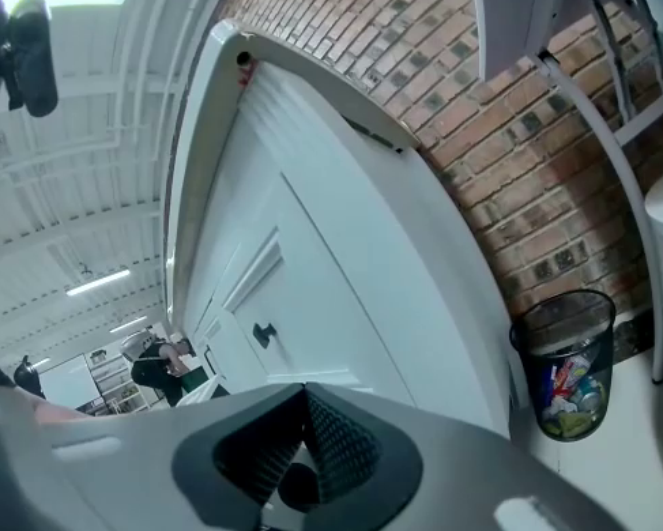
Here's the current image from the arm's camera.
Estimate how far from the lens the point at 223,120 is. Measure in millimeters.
167 mm
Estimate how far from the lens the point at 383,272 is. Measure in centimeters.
12.3 cm
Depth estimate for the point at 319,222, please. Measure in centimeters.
14.3 cm
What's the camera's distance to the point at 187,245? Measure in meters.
0.314 m
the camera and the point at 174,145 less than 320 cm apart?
Yes
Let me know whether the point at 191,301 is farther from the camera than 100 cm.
No
